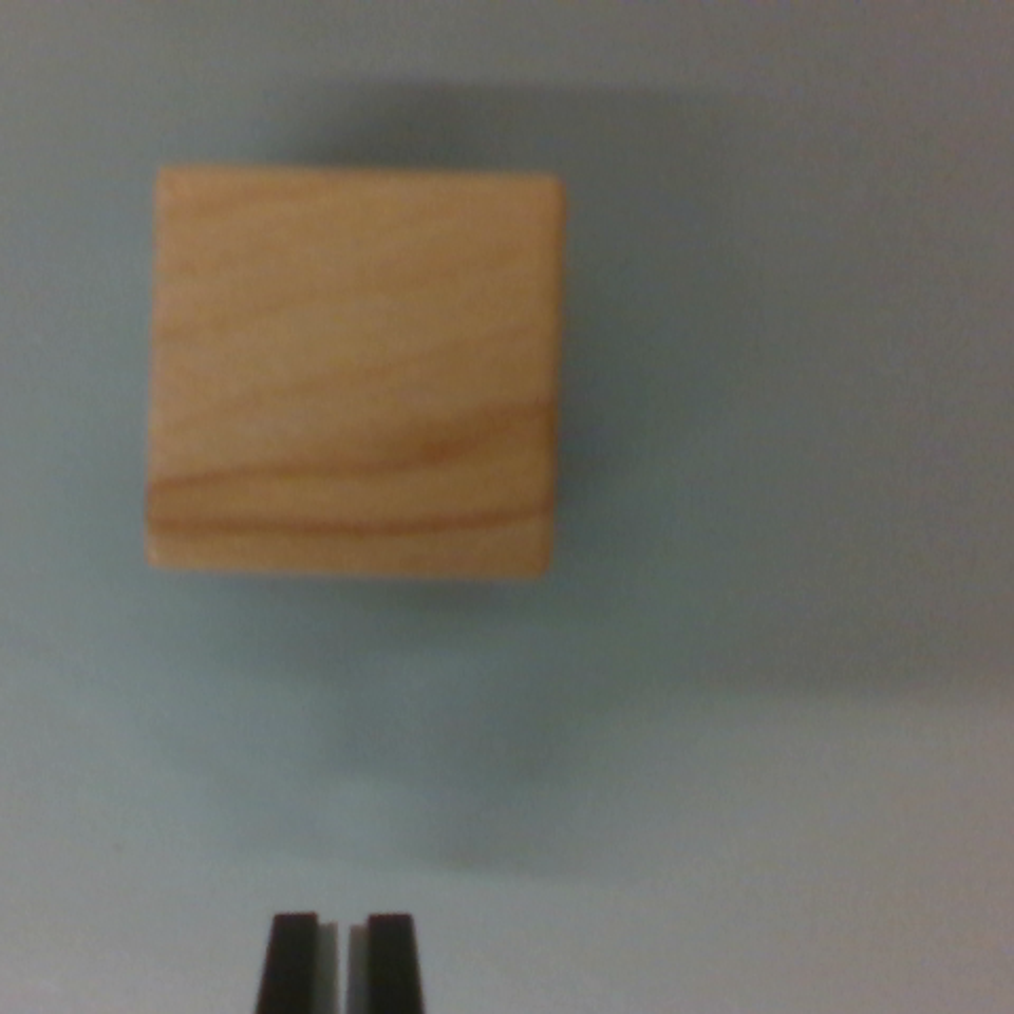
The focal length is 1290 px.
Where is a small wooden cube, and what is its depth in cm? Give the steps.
Location: (360, 328)
Opposite edges: (351, 573), (360, 169)
Size in pixels = √((360 − 351)² + (573 − 169)²) = 404 px
Physical size ≈ 4.3 cm
Depth = focal length × physical size / size in pixels = 1290 × 4.3 / 404 = 13.7 cm
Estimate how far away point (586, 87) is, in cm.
17.9
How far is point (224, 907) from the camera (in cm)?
18.5
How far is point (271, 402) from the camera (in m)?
0.138
